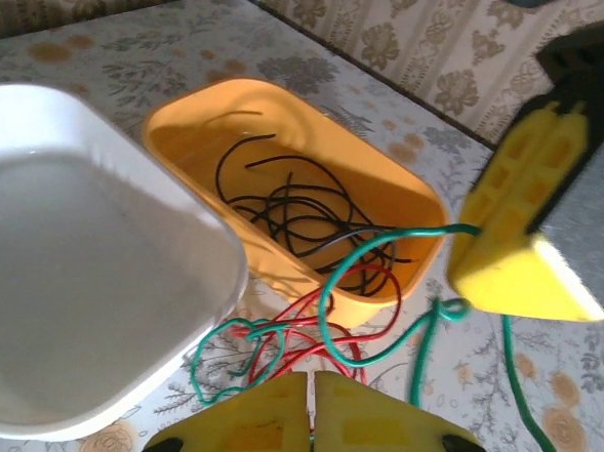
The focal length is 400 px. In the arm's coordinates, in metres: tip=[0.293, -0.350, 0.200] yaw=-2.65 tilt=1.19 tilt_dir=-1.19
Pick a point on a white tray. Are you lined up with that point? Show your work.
White tray: at (107, 269)
Spot straight below the gripper: below the picture
Offset right in the picture ≈ -0.106 m
Offset up in the picture ≈ 0.143 m
Picture right, in the arm's axes = (cos(yaw), sin(yaw)) = (cos(-2.65), sin(-2.65)) = (-0.882, -0.472)
Picture up, in the arm's axes = (-sin(yaw), cos(yaw)) = (0.472, -0.882)
Move = offset right × picture right + offset up × picture up = -0.106 × (-0.882, -0.472) + 0.143 × (0.472, -0.882) = (0.161, -0.076) m
Target = tip + move = (0.293, -0.350) + (0.161, -0.076) = (0.454, -0.426) m
Distance to move = √(0.161² + (-0.076)²) = 0.178 m
Lined up (within 0.02 m)? 0.178 ≥ 0.02, so no
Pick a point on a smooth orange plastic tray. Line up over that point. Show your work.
Smooth orange plastic tray: at (193, 130)
Spot straight below the gripper: below the picture
Offset right in the picture ≈ -0.072 m
Offset up in the picture ≈ 0.283 m
Picture right, in the arm's axes = (cos(yaw), sin(yaw)) = (cos(-2.65), sin(-2.65)) = (-0.882, -0.472)
Picture up, in the arm's axes = (-sin(yaw), cos(yaw)) = (0.472, -0.882)
Move = offset right × picture right + offset up × picture up = -0.072 × (-0.882, -0.472) + 0.283 × (0.472, -0.882) = (0.197, -0.216) m
Target = tip + move = (0.293, -0.350) + (0.197, -0.216) = (0.490, -0.566) m
Distance to move = √(0.197² + (-0.216)²) = 0.292 m
Lined up already (within 0.02 m)? 0.292 ≥ 0.02, so no
